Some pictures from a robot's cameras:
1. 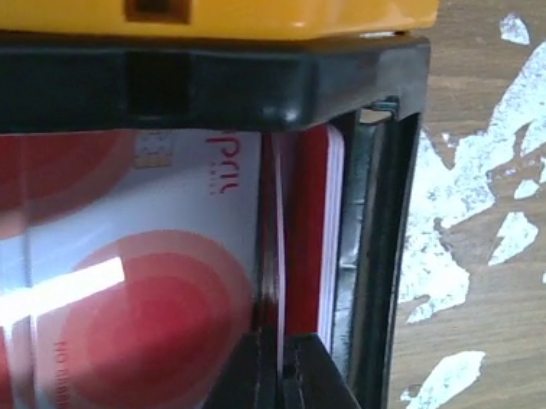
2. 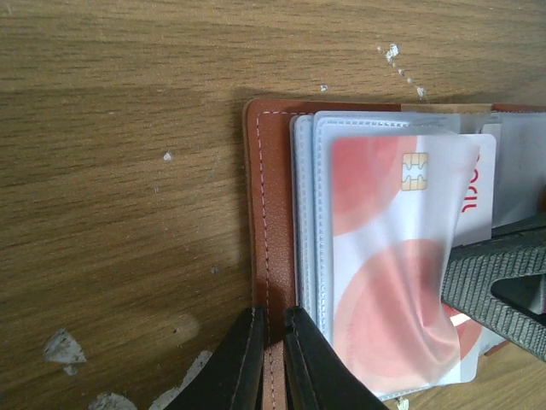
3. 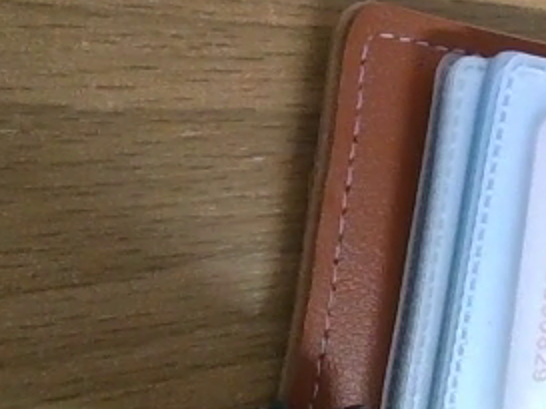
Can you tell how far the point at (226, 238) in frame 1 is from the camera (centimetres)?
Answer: 11.8 cm
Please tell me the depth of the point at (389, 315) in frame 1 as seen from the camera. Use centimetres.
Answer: 11.9 cm
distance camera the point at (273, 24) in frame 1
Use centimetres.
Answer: 6.2 cm
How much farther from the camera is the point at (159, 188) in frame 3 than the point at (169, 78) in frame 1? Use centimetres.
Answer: 2.6 cm
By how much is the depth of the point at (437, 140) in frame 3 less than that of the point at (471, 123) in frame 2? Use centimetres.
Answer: 2.3 cm
